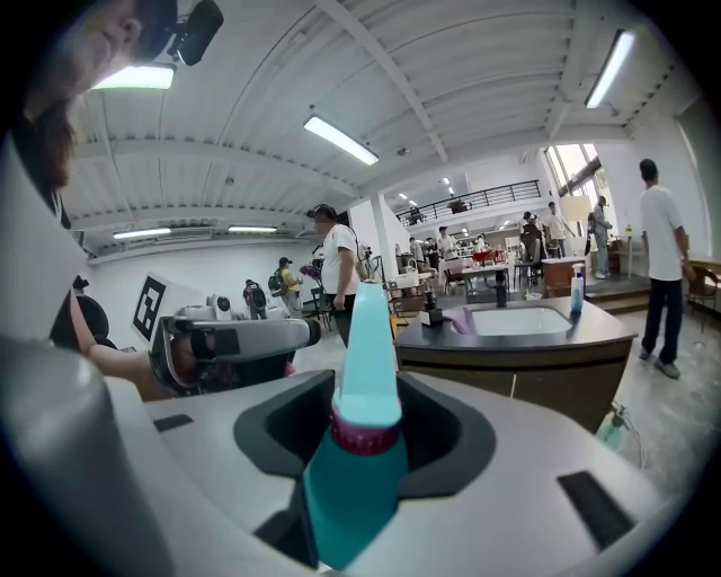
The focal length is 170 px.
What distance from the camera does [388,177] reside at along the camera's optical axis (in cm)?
301.0

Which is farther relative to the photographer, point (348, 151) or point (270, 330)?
point (348, 151)

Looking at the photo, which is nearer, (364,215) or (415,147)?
(415,147)

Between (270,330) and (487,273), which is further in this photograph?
(487,273)

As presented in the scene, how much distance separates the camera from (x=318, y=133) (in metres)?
1.387

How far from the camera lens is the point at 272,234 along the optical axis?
15.456 ft

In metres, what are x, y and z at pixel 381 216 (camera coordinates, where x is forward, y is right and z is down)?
(3.286, 0.354, -1.433)

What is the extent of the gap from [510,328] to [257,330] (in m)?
0.894

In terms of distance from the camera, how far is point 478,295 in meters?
2.579

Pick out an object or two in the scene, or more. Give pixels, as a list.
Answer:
- bottle (357, 456)

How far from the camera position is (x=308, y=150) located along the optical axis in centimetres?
195.4

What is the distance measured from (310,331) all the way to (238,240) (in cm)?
536.5

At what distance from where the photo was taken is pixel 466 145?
2.102 metres

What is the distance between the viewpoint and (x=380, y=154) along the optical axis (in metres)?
2.365

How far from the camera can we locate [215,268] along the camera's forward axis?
145.37 inches

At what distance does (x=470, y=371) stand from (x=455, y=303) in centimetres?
286.4

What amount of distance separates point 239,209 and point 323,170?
1.994 metres

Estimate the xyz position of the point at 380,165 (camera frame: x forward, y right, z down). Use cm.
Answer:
(265.9, 29.3, -219.7)
